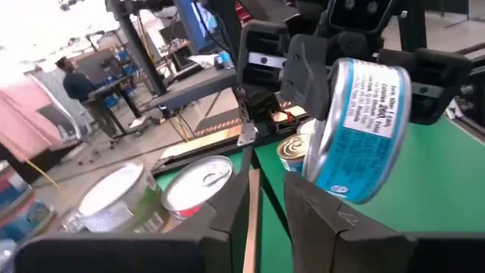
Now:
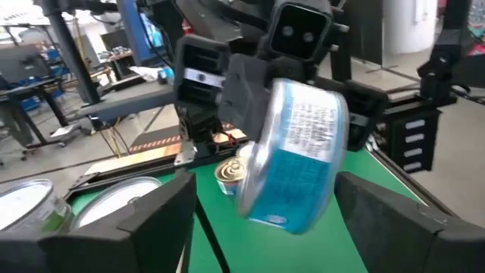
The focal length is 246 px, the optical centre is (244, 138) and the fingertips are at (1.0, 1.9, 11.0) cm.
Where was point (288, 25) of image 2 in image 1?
out of view
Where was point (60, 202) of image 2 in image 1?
[151, 179]
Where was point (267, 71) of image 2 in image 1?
[327, 48]
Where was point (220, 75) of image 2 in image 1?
[282, 56]
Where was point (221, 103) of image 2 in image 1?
[283, 83]
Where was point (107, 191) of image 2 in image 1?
[184, 170]
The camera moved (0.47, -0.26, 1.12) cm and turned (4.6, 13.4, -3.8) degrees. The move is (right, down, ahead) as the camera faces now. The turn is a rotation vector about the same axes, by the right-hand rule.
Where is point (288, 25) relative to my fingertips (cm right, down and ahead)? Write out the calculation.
Match in image 1: out of view, so can't triangulate
Depth ≈ 19.9 cm
Right of the camera = (x − centre x) × depth / focal length = (288 − 244) × 19.9 / 246 = 3.6 cm
Down from the camera = (y − centre y) × depth / focal length = (25 − 138) × 19.9 / 246 = -9.1 cm
From the fingertips = (right, down, depth) − fingertips = (3.6, -9.1, 19.9) − (1.0, 1.9, 11.0) = (2.6, -11.0, 8.9) cm
Between the fingers? no
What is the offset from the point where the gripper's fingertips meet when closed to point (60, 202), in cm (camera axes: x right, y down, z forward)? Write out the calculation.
Match in image 1: (151, 179)
Lens distortion: small, but the point shifts too little to triangulate reliably
Depth ≈ 23.1 cm
Right of the camera ≈ -17.6 cm
Down from the camera ≈ 6.1 cm
From the fingertips = (right, down, depth) − fingertips = (-17.6, 6.1, 23.1) − (1.0, 1.9, 11.0) = (-18.6, 4.2, 12.1) cm
Between the fingers? no
